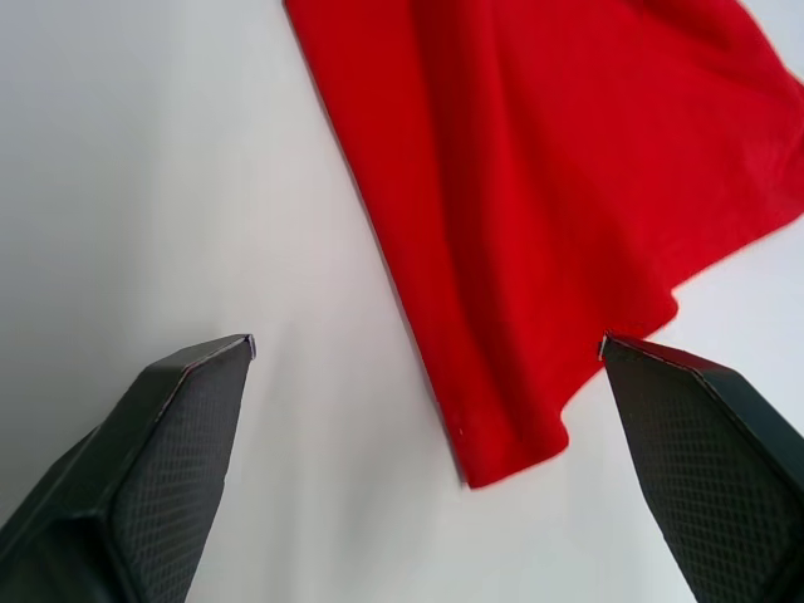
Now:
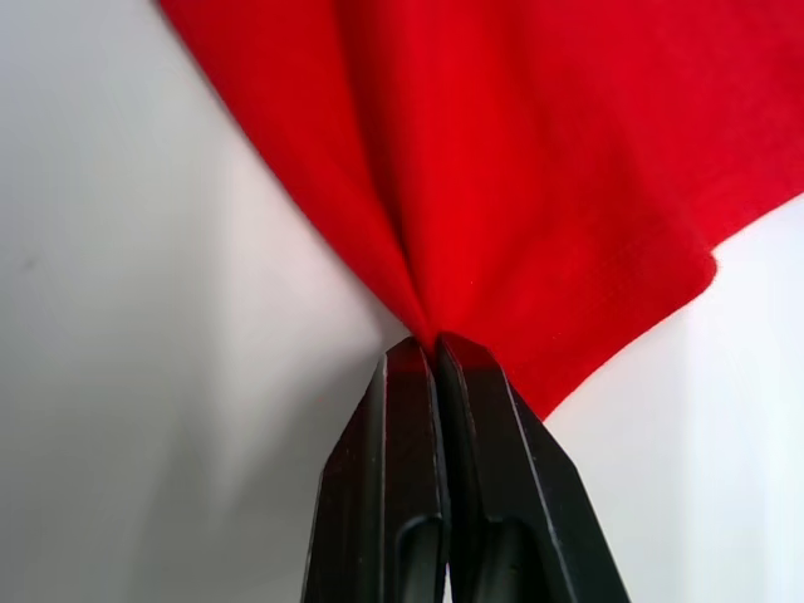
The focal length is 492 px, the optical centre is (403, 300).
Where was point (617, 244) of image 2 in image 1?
[602, 297]
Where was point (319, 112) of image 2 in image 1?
[399, 200]
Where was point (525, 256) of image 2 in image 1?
[538, 305]
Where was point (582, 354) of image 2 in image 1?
[577, 375]
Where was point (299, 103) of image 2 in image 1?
[386, 194]
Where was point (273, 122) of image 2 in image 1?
[369, 207]
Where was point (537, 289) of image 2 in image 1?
[546, 328]
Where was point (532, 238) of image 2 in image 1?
[542, 291]
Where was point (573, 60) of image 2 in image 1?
[571, 164]
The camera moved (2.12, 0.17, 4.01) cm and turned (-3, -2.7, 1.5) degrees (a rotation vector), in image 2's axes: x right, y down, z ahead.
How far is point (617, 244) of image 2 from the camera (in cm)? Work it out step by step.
In image 1: (602, 297)
Lens distortion: small
With the camera's turn undone = (602, 297) rotated by (3, 2.7, -1.5) degrees = (629, 265)
Disparity in y = 265 - 244 = 21 px
Pixels from centre = 265 - 300 = -35 px
Depth = (focal length * move down - pixels from centre * move ahead) / disparity = (492 * 0.17 - (-35) * 4.01) / 21 = (83.64 - (-140.35)) / 21 = 223.99 / 21 = 10.7 cm
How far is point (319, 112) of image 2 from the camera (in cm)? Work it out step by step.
In image 1: (399, 200)
Lens distortion: small
With the camera's turn undone = (399, 200) rotated by (3, 2.7, -1.5) degrees = (419, 173)
Disparity in x = 419 - 319 = 100 px
Pixels from centre = 419 - 403 = 16 px
Depth = (focal length * move right - pixels from centre * move ahead) / disparity = (492 * 2.12 - 16 * 4.01) / 100 = (1043.04 - 64.16) / 100 = 978.88 / 100 = 9.8 cm
